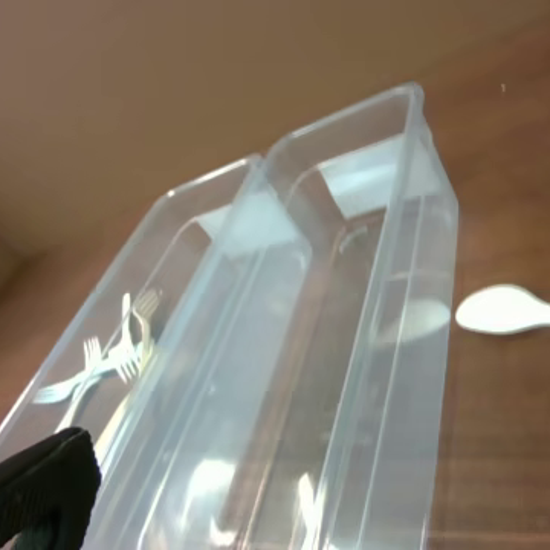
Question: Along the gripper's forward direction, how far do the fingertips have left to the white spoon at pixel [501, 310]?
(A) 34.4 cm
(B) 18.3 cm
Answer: (B) 18.3 cm

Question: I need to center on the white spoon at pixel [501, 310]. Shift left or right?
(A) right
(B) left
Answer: (A) right

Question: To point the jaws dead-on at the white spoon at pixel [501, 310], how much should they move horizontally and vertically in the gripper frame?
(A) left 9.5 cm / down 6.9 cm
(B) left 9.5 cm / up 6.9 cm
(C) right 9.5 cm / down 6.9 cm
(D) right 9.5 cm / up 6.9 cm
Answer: (C) right 9.5 cm / down 6.9 cm

